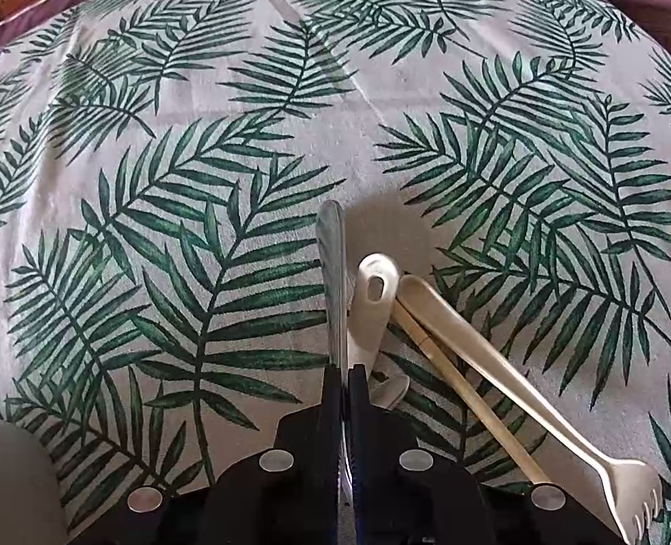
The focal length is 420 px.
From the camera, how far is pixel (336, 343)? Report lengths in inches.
roughly 5.9 inches
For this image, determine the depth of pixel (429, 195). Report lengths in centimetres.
roughly 18.4 centimetres
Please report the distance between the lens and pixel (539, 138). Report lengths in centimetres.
roughly 19.7 centimetres
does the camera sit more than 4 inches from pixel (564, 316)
yes
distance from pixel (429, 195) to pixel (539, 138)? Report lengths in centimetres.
roughly 7.6 centimetres
